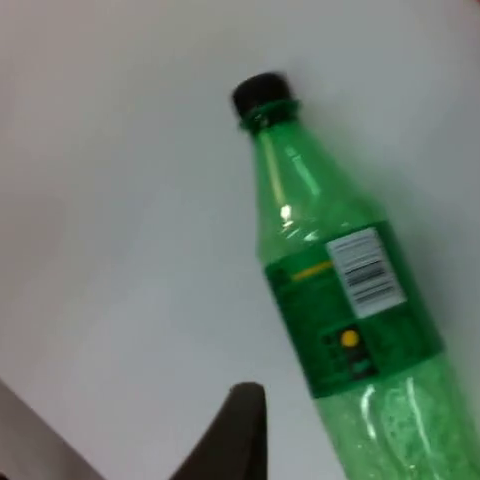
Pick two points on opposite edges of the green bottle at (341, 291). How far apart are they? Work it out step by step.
True size ≈ 5.8 cm
Endpoints: (282, 315), (406, 265)
Size in the image = √((406 − 282)² + (315 − 265)²) = 134 px
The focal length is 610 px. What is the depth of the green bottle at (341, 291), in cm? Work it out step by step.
Distance from the camera = focal length × true size / size in the image = 610 × 5.8 / 134 = 26.4 cm
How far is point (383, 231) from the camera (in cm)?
26.2
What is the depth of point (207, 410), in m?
0.314
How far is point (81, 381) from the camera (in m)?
0.330
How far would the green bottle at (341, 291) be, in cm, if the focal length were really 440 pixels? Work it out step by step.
Distance from the camera = focal length × true size / size in the image = 440 × 5.8 / 134 = 19.0 cm
